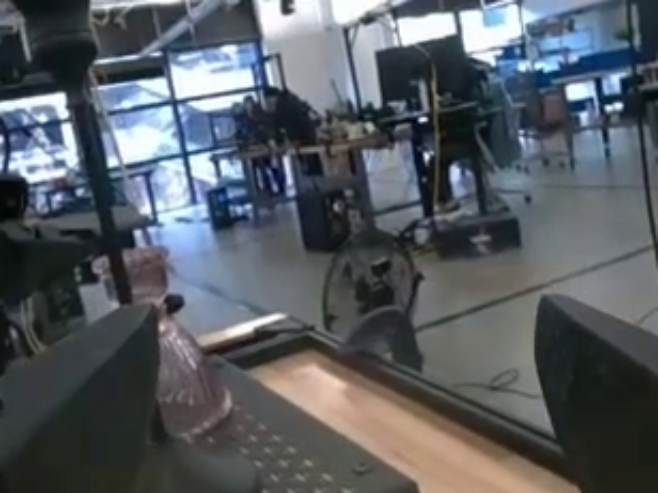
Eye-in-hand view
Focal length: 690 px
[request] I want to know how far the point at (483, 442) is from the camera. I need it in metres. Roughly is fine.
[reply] Around 0.56 metres
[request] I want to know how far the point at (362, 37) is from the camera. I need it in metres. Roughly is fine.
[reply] Around 5.47 metres
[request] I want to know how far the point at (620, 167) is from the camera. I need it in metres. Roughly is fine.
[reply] Around 5.66 metres
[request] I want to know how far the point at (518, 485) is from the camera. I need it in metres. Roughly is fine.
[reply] Around 0.50 metres
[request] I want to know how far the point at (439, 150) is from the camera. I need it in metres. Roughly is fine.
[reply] Around 4.90 metres
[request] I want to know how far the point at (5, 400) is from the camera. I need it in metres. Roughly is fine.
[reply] Around 0.07 metres
